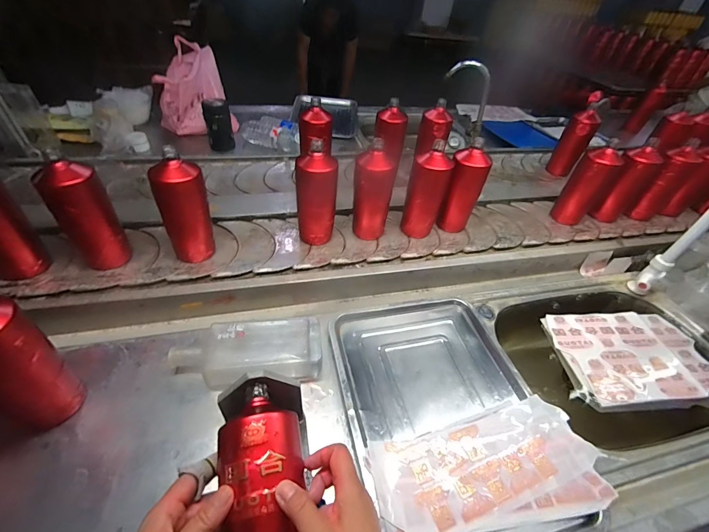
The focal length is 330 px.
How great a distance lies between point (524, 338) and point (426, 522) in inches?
18.92

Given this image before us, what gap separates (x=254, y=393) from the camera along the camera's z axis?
0.364 m

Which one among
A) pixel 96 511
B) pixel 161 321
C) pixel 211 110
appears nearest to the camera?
pixel 96 511

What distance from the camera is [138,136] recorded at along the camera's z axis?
3.220ft

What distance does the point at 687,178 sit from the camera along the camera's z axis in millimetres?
856

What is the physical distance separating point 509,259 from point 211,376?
2.032ft

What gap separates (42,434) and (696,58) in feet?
9.242

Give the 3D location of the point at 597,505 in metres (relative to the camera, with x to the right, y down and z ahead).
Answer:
(0.294, 0.290, 0.394)

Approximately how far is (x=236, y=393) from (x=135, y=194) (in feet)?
2.542

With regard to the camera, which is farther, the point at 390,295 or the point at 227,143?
the point at 227,143

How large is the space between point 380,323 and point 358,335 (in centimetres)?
5.3

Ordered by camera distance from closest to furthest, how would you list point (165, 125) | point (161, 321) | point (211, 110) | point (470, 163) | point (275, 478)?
point (275, 478) → point (161, 321) → point (470, 163) → point (211, 110) → point (165, 125)

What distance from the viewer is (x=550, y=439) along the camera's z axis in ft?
1.470

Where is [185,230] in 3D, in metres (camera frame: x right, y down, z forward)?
(-0.306, -0.065, 0.589)

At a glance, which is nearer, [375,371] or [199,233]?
[375,371]

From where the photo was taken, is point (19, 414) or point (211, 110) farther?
point (211, 110)

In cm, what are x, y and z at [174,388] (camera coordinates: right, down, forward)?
(-26.4, 17.9, 47.7)

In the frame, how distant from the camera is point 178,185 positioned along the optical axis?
53.1 cm

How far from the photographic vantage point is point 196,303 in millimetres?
588

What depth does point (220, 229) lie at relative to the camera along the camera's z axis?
2.337ft

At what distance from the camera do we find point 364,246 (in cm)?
72.4

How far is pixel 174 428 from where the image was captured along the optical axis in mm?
442

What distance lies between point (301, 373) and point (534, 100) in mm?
2636
